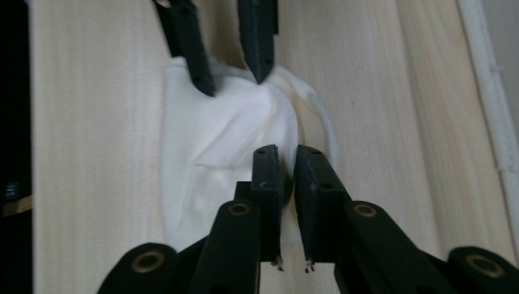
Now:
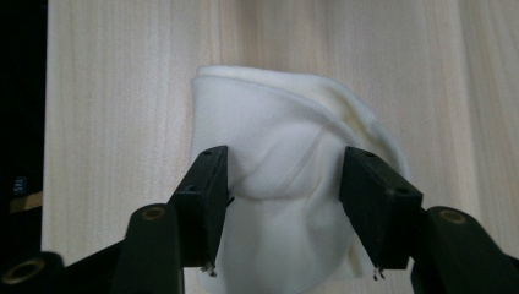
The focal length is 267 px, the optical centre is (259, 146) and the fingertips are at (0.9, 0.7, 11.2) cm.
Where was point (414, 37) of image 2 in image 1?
[358, 29]
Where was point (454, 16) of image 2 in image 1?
[392, 9]
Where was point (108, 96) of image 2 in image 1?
[89, 89]
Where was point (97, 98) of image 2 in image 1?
[79, 92]
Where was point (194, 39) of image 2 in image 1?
[163, 36]
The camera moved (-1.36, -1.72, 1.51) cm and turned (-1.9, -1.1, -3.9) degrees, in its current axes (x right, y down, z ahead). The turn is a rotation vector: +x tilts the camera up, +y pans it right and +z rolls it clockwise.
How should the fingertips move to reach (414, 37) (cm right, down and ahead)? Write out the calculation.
In image 1: (358, 29)
Lens distortion: small
Without the rotation = (358, 29) rotated by (1.9, 1.1, 3.9) degrees = (374, 25)
Disparity in x = 374 - 414 = -40 px
Pixels from centre = 374 - 259 = 115 px
Depth = (focal length * move right - pixels from centre * move ahead) / disparity = (267 * (-1.36) - 115 * 1.51) / (-40) = (-363.12 - 173.65) / (-40) = -536.77 / (-40) = 13.4 cm
Right of the camera ≈ 7.9 cm
Down from the camera ≈ -5.6 cm
Offset = (right, down, depth) - fingertips = (7.9, -5.6, 13.4) - (0.9, 0.7, 11.2) = (7.0, -6.3, 2.2) cm
Would the fingertips close on that exact spot? no
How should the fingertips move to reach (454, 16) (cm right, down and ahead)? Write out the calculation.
In image 1: (392, 9)
Lens distortion: small
Without the rotation = (392, 9) rotated by (1.9, 1.1, 3.9) degrees = (410, 6)
Disparity in x = 410 - 454 = -44 px
Pixels from centre = 410 - 259 = 151 px
Depth = (focal length * move right - pixels from centre * move ahead) / disparity = (267 * (-1.36) - 151 * 1.51) / (-44) = (-363.12 - 228.01) / (-44) = -591.13 / (-44) = 13.4 cm
Right of the camera = (x - centre x) * depth / focal length = (454 - 259) * 13.4 / 267 = 9.8 cm
Down from the camera = (y - centre y) * depth / focal length = (16 - 146) * 13.4 / 267 = -6.5 cm
Offset = (right, down, depth) - fingertips = (9.8, -6.5, 13.4) - (0.9, 0.7, 11.2) = (8.9, -7.2, 2.2) cm
Would the fingertips close on that exact spot? no
